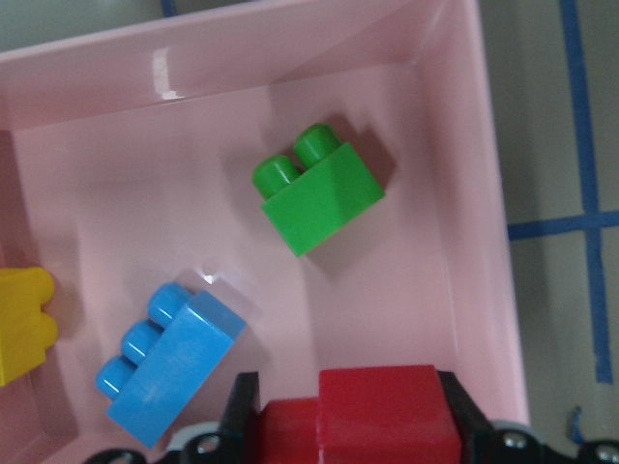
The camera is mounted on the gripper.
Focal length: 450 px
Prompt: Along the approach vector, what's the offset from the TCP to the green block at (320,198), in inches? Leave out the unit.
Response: 4.1

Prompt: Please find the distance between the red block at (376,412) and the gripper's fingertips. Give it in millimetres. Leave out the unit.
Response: 35

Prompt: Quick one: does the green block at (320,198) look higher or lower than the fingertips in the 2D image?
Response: Higher.

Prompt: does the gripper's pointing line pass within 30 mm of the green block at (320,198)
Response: No.

